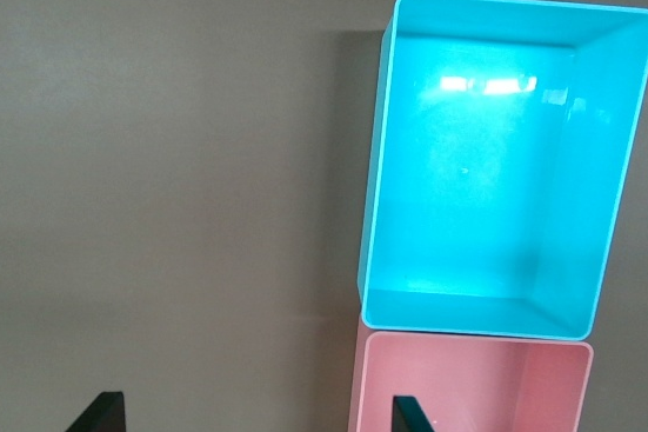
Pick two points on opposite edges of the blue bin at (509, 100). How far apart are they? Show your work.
Real size ≈ 32.3 cm
Opposite edges: (489, 335), (523, 0)
Size in the image = √((523 − 489)² + (335 − 0)²) = 337 px
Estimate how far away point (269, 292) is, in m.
0.560
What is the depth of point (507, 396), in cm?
58.6
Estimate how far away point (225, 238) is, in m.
0.545
